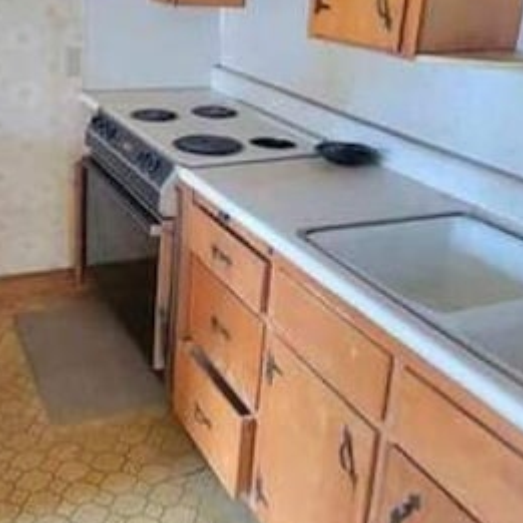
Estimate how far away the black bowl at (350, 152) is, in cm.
220.7
